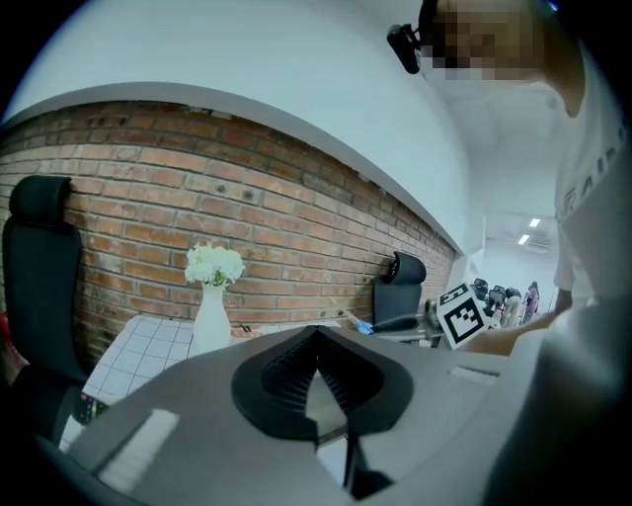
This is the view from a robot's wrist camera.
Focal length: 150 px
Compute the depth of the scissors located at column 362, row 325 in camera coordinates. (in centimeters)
About 26.0 cm from the camera.
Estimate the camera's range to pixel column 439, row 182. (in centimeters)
Pixel column 439, row 182 sits about 78.2 cm away.
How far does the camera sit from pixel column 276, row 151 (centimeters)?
Estimated at 44.0 cm.
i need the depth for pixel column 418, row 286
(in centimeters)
About 83.1 cm from the camera.
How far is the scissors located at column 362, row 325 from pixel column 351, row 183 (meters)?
They're about 0.559 m apart.
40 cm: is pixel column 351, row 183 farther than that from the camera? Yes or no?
yes
